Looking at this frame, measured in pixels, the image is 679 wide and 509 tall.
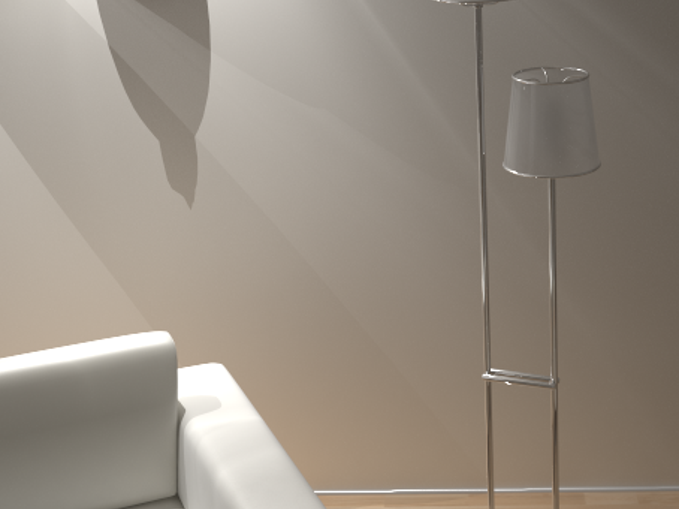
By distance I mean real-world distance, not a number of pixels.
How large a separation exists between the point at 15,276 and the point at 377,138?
1.06 meters

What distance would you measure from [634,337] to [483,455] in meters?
0.54

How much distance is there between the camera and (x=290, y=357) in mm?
3614

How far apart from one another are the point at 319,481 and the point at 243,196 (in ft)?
2.80

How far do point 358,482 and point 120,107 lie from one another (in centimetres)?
124

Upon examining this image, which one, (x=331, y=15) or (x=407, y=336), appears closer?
(x=331, y=15)

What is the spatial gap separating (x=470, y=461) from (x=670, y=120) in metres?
1.10

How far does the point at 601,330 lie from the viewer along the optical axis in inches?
138

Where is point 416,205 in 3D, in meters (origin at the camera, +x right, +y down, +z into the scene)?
(0.20, -0.13, 3.44)

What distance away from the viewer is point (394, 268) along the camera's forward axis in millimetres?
3503

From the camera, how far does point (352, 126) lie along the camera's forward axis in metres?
3.38

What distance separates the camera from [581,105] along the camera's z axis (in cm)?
267

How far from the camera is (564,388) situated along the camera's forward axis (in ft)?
11.7

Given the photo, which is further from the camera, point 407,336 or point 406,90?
point 407,336

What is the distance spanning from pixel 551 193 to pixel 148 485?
1093 millimetres

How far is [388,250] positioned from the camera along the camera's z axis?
349 cm

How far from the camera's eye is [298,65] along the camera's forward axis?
10.9 feet

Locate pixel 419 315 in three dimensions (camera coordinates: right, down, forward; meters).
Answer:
(0.22, 0.16, 3.54)

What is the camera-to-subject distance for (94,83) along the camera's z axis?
134 inches

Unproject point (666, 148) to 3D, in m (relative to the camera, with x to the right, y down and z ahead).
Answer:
(0.84, -0.27, 3.33)
